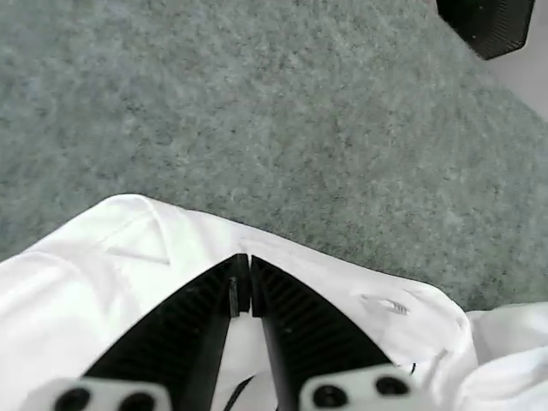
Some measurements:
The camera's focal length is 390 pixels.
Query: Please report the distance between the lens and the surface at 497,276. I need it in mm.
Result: 241 millimetres
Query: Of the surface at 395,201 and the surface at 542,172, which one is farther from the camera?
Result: the surface at 542,172
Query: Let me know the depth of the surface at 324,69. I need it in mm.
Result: 196 millimetres
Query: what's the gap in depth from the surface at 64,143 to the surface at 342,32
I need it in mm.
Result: 57 millimetres
